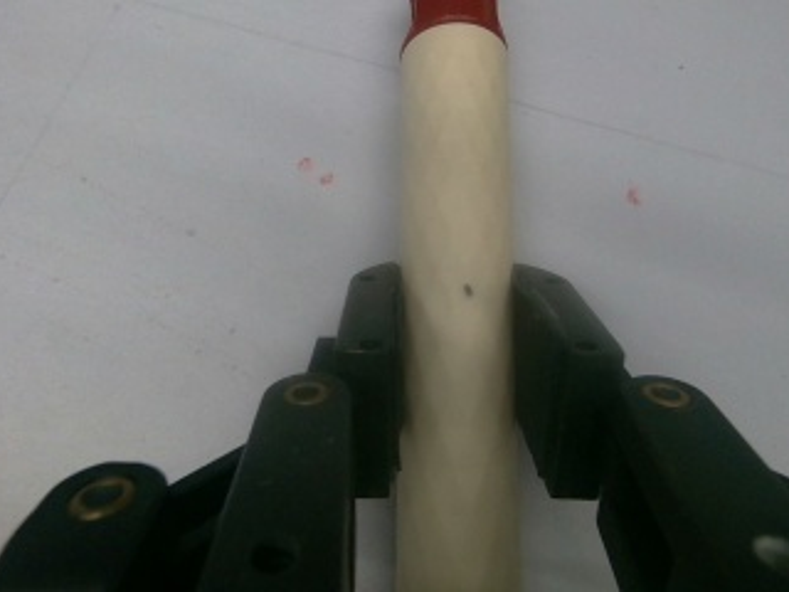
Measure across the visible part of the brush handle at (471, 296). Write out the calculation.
Real size ≈ 1.7 cm
Opposite edges: (405, 296), (509, 296)
Size in the image = 509 - 405 = 104 px
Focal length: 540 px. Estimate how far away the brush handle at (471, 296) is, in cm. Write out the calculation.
Depth = focal length * real size / size in the image = 540 * 1.7 / 104 = 8.8 cm
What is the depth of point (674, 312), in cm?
11.9
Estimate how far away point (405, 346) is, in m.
0.090
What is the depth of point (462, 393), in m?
0.084
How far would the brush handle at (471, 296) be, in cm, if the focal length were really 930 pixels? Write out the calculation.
Depth = focal length * real size / size in the image = 930 * 1.7 / 104 = 15.2 cm
